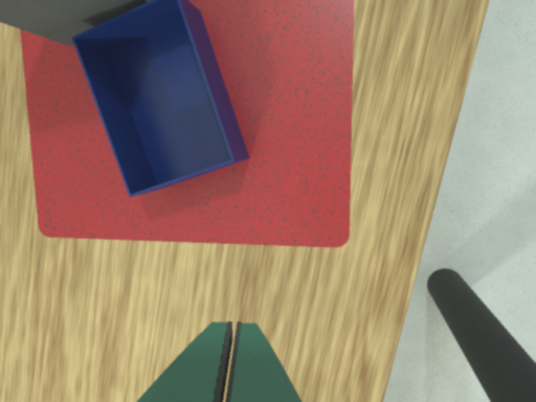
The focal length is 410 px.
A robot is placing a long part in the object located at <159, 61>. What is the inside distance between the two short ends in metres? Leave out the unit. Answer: 0.146
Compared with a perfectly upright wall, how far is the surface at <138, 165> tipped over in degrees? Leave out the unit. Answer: 0
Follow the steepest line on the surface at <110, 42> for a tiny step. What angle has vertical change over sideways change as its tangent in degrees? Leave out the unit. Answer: 90
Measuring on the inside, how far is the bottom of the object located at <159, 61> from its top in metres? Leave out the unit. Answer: 0.057
